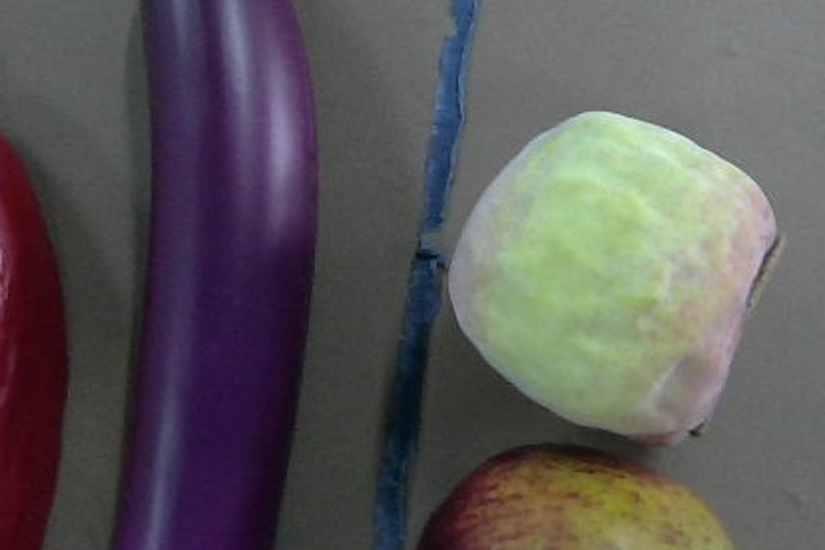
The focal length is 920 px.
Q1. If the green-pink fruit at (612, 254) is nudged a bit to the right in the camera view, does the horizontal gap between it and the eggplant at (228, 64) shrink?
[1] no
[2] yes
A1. [1] no

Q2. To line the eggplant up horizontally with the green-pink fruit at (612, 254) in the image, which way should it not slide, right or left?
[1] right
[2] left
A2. [2] left

